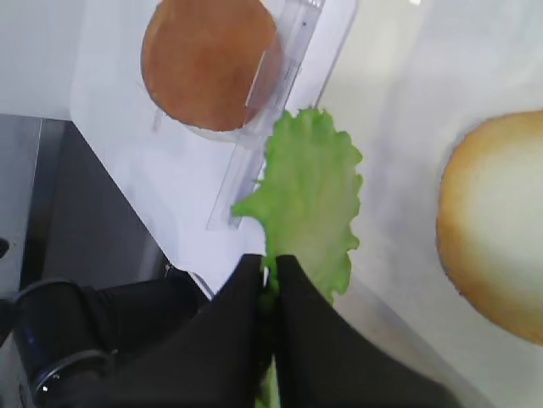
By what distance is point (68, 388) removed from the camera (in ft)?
0.973

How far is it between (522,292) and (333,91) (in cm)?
15.2

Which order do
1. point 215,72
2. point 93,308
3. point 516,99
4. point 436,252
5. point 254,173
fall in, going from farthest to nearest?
1. point 93,308
2. point 254,173
3. point 215,72
4. point 436,252
5. point 516,99

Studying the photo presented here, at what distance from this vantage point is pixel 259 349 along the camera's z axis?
107mm

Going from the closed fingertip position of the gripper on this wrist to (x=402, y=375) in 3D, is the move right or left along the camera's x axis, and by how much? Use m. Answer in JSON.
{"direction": "right", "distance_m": 0.019}

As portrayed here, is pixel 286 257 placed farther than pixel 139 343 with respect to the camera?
No

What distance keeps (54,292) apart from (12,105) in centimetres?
36.5

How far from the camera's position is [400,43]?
0.228 metres

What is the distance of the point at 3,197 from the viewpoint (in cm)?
67.0

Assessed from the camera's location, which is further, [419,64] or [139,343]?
[139,343]

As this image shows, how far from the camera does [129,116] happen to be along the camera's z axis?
482mm

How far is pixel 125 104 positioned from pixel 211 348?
1.535ft

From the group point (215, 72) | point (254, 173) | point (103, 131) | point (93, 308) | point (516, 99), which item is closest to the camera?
point (516, 99)

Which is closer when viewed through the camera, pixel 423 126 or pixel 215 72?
pixel 423 126

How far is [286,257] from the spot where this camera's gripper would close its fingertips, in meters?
0.010

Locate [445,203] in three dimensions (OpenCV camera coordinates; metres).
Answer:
(0.079, 0.006, 0.192)

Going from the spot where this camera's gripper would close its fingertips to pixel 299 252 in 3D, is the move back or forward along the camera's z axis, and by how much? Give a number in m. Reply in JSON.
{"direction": "forward", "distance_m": 0.024}

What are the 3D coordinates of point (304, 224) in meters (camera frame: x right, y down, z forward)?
(0.011, 0.012, 0.148)

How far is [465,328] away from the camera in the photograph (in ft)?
0.669

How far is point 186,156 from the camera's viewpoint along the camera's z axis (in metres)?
0.392

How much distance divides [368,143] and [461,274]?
0.091m

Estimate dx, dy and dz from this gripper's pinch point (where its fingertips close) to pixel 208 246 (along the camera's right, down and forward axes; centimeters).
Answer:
(-5.7, 2.3, 24.3)

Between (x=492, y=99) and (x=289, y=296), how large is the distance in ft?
0.511

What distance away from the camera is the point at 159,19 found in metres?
0.237

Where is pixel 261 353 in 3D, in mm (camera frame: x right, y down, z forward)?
(-3, 42, 108)

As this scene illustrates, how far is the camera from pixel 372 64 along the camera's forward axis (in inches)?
9.46

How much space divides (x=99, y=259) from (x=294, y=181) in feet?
1.700
